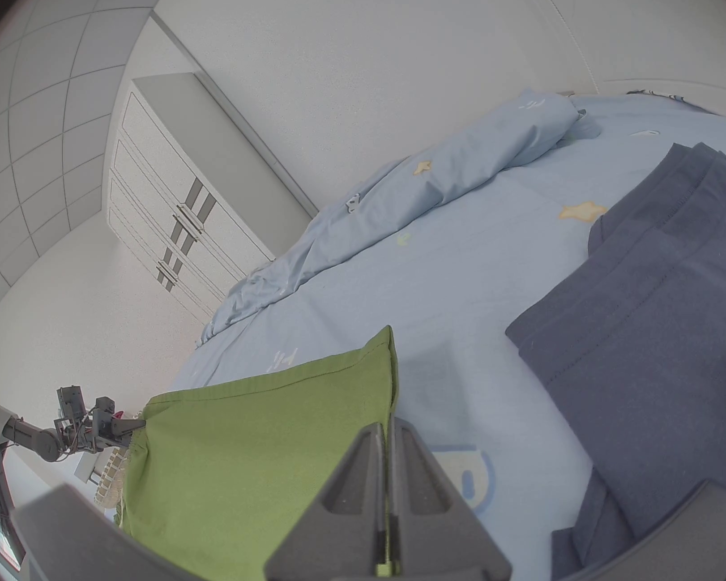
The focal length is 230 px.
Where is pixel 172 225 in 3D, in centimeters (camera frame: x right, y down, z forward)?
(-130.1, -45.7, 131.5)

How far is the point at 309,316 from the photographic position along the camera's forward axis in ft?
1.050

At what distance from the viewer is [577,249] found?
0.368ft

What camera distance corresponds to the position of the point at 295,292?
1.583 feet

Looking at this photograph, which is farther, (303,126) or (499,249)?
(303,126)

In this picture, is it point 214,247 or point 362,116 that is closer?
point 362,116

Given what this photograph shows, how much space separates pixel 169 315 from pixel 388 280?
250.7 cm

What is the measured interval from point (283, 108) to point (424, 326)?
1.633m

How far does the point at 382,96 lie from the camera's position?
1028 mm

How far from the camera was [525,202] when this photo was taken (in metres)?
0.192

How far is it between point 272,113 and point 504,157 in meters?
1.532

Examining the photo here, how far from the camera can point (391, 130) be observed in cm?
113.2

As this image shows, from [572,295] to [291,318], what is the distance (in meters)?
0.358

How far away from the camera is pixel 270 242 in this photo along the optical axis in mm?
1259

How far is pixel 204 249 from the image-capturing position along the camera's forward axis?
137.5 cm

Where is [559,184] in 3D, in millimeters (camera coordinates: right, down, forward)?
(194, -110, 175)

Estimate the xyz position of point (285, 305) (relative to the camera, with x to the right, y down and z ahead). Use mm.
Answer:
(-154, 29, 450)

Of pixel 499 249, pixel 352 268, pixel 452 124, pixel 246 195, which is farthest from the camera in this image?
pixel 246 195

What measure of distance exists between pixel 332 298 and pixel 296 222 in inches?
51.34

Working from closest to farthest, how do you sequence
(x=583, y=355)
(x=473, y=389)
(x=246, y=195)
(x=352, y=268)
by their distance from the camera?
(x=583, y=355) → (x=473, y=389) → (x=352, y=268) → (x=246, y=195)

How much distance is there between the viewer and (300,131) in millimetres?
1263

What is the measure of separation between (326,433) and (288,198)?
5.257ft

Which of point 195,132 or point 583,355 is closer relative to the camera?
point 583,355
